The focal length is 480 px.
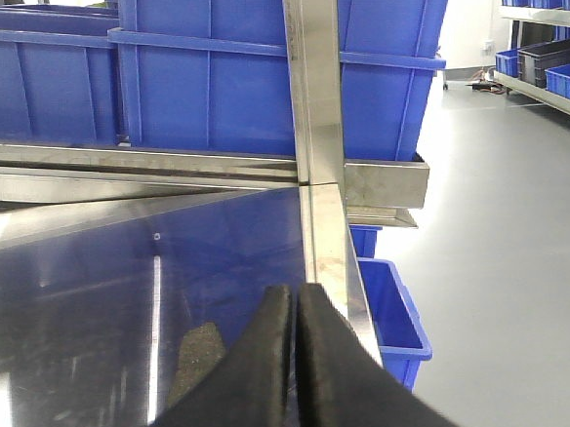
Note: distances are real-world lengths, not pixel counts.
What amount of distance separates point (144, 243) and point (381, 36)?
43.6cm

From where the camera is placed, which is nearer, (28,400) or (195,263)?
(28,400)

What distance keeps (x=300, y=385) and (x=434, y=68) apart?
658 mm

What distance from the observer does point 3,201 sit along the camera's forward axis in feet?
2.219

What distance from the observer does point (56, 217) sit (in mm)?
624

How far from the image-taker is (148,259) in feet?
1.663

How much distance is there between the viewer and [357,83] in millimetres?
712

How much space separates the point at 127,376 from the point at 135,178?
0.378m

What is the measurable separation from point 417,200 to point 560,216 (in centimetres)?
194.1

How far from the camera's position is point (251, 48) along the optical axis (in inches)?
25.87

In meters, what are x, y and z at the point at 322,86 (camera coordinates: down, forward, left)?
(-0.164, 0.616, -0.048)

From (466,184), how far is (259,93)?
82.95 inches

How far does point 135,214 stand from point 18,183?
184 mm

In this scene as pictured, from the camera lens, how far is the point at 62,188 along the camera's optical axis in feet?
2.197

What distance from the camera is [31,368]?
0.362 metres

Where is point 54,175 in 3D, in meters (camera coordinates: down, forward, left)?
(-0.051, 0.665, 0.314)

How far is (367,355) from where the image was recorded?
86 millimetres

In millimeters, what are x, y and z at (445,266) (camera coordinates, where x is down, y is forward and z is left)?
(209, 1899, -629)

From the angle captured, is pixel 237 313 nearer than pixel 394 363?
Yes

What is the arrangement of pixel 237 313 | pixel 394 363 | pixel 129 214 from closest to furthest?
pixel 237 313, pixel 129 214, pixel 394 363

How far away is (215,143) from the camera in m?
0.739

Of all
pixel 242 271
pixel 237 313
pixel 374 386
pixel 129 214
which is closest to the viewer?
pixel 374 386

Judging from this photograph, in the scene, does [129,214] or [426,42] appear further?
[426,42]
